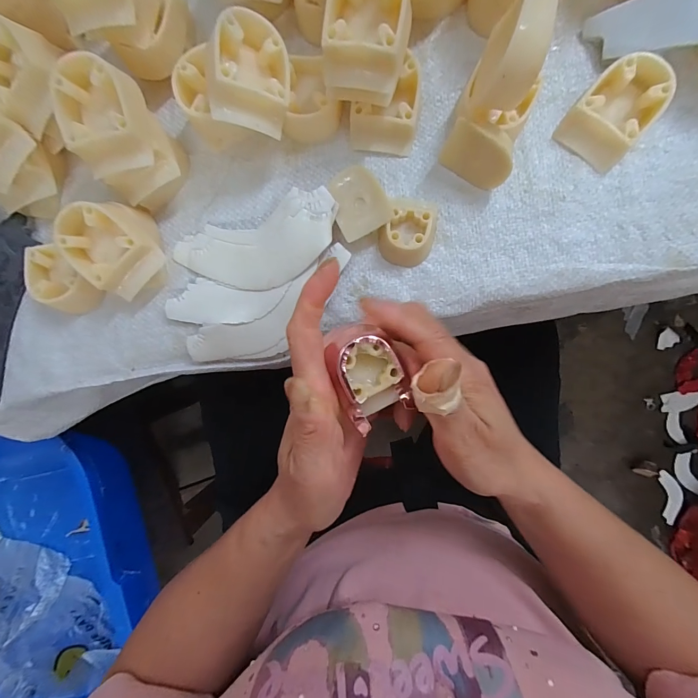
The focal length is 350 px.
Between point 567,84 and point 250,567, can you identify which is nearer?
point 250,567

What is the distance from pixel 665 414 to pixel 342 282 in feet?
3.478

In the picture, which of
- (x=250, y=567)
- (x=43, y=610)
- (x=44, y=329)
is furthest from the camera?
(x=43, y=610)

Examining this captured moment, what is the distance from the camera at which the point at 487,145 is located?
0.727ft

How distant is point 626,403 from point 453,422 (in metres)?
1.011

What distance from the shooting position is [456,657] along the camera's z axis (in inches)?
6.94

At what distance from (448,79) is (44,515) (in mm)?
771

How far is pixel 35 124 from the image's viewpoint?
0.791 feet

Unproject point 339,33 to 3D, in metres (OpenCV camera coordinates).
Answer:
(-0.006, -0.181, 0.201)

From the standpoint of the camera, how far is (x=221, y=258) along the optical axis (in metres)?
0.255

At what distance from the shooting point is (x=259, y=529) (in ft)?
0.669

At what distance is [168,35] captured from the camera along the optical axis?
243 millimetres

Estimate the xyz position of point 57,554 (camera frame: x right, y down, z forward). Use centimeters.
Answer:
(-45.1, 31.8, 54.4)

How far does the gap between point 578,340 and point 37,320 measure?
105.9cm

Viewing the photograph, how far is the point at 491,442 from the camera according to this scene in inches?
6.90

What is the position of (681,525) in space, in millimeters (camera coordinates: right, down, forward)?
(860, 457, 908)

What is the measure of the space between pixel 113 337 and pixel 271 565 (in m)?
0.203

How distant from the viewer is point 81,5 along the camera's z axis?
0.213 meters

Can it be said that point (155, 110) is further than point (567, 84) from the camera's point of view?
Yes

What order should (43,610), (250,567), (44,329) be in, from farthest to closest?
(43,610), (44,329), (250,567)

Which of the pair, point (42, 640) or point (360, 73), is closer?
point (360, 73)

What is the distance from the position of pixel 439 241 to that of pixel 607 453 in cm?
96.9

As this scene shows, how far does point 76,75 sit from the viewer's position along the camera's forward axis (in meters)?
0.214
